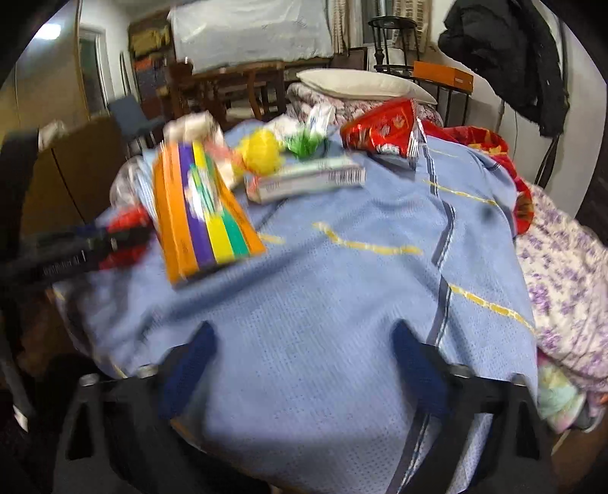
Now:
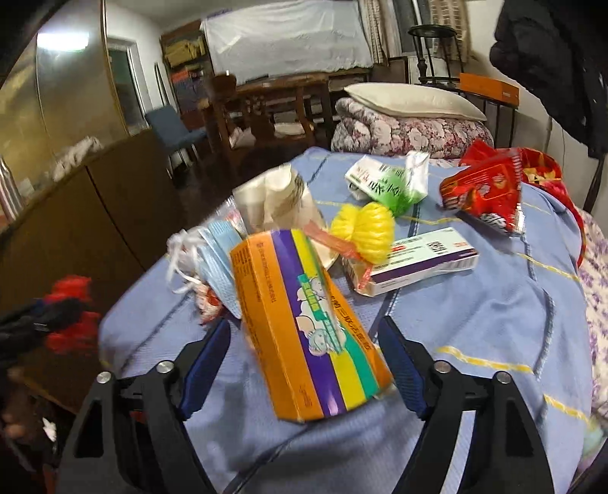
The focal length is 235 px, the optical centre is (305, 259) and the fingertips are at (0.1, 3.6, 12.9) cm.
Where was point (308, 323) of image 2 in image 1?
[191, 192]
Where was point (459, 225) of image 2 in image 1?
[358, 158]
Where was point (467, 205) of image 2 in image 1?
[364, 141]
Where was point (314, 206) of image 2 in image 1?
[224, 144]
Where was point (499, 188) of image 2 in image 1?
[398, 127]
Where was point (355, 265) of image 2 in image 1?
[249, 179]
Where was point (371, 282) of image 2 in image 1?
[258, 187]
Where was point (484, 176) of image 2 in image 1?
[383, 119]
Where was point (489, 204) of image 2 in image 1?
[387, 140]
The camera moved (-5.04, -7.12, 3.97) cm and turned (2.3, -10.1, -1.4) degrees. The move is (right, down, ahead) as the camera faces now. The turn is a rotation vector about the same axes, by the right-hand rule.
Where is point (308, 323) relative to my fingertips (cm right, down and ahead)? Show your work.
Match in image 1: (191, 192)
Lens distortion: too large to triangulate
Depth by eye ≈ 11.2 cm
Right of the camera = (x - centre x) × depth / focal length = (308 - 305) × 11.2 / 235 = 0.1 cm
Down from the camera = (y - centre y) × depth / focal length = (323 - 259) × 11.2 / 235 = 3.1 cm
From the fingertips = (right, down, depth) - fingertips = (0.1, 3.1, 11.2) - (0.1, 3.6, 12.9) = (0.0, -0.5, -1.7) cm
If I closed now, would that point be between the fingertips? yes
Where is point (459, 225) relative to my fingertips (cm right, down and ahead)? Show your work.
Match in image 1: (358, 158)
Lens distortion: too large to triangulate
Depth by eye ≈ 20.0 cm
Right of the camera ≈ 15.7 cm
Down from the camera ≈ -3.4 cm
From the fingertips = (right, down, depth) - fingertips = (15.7, -3.4, 20.0) - (0.1, 3.6, 12.9) = (15.6, -7.0, 7.1) cm
If I closed now, would that point be between the fingertips? no
